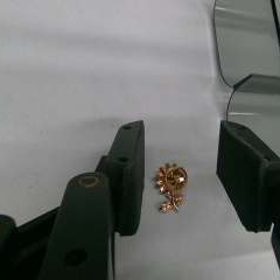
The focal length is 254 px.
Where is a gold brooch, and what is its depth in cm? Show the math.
Location: (170, 187)
Edge pixels: (171, 163), (171, 209)
Apparent size = 209 - 163 = 46 px
Real size ≈ 2.1 cm
Distance = focal length * real size / apparent size = 254 * 2.1 / 46 = 11.6 cm
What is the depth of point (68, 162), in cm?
10.7
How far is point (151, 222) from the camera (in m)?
0.11
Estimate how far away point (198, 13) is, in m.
0.14
